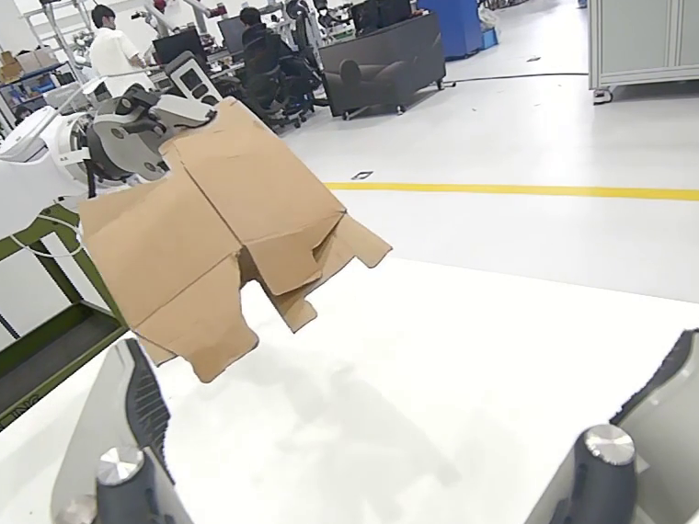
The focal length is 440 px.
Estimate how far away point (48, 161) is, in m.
0.42
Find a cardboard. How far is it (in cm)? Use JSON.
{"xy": [238, 210], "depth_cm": 29.6}
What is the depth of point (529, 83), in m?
3.50
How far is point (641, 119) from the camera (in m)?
2.40
